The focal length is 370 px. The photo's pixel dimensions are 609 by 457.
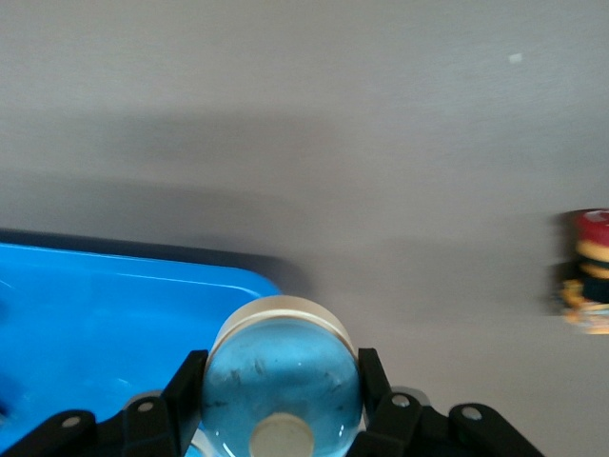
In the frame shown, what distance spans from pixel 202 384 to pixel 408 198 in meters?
0.171

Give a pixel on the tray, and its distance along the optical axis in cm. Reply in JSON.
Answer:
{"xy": [114, 314], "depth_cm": 28.5}

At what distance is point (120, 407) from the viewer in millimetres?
313

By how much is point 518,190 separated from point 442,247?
0.197ft

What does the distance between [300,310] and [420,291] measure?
0.514 feet

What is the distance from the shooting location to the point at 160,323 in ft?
0.932

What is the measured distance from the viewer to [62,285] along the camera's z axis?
0.279 meters

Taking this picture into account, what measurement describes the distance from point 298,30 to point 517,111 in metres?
0.143

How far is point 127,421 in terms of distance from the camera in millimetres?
105

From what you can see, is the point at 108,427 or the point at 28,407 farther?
the point at 28,407

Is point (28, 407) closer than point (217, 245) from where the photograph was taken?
No

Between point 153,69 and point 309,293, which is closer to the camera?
point 153,69

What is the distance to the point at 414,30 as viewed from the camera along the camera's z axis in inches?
8.49

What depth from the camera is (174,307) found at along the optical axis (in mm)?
279

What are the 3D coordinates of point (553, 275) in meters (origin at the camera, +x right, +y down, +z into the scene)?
(0.173, 0.032, 0.256)

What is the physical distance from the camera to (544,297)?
26.2cm

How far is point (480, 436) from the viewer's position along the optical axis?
3.70 inches

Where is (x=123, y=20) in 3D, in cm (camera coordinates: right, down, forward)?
(-11.2, -12.8, 22.3)
